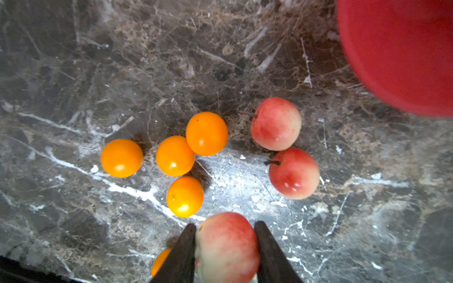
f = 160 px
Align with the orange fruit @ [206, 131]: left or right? My answer: left.
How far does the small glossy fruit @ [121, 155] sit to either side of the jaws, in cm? Just about 9.1 centimeters to the left.
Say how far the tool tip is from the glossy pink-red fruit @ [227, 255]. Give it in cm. The fingertips are 2.3 centimeters from the glossy pink-red fruit @ [227, 255].
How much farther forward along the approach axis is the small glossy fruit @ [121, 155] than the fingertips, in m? About 0.054 meters, forward only.
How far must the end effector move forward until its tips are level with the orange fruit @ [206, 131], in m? The orange fruit @ [206, 131]: 0.045 meters.
